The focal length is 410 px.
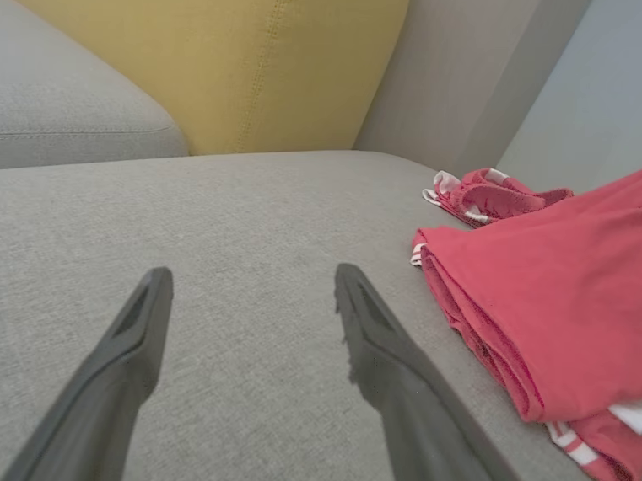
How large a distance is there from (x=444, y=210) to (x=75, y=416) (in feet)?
1.425

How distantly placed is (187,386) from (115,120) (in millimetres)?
437

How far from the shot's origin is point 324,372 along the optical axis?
0.194m

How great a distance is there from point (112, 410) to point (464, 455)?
5.6 centimetres

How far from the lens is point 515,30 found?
643mm

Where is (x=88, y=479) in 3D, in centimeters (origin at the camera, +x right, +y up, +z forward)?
(-3.4, -3.6, 5.5)

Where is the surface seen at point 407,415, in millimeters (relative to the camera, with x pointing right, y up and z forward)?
(14, -29, 72)

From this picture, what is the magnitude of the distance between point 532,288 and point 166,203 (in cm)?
23.9

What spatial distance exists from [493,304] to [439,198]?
220 millimetres

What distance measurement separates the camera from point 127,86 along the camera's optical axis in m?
0.578

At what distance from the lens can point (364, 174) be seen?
488 mm

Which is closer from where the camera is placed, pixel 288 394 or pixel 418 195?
pixel 288 394

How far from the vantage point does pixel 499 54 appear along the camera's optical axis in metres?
0.662

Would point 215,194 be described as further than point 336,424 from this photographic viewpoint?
Yes

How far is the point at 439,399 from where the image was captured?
7.2cm

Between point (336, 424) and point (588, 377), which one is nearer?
point (336, 424)

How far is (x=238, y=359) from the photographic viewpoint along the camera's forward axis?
180 millimetres

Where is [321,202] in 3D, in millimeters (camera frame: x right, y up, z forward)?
(-1, 33, 361)

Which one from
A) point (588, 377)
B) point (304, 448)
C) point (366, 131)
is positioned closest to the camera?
point (304, 448)

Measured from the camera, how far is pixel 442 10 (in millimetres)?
684

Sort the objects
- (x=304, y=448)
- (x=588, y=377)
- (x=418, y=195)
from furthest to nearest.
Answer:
(x=418, y=195), (x=588, y=377), (x=304, y=448)

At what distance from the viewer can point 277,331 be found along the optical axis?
8.04 inches

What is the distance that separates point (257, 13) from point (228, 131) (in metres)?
0.161
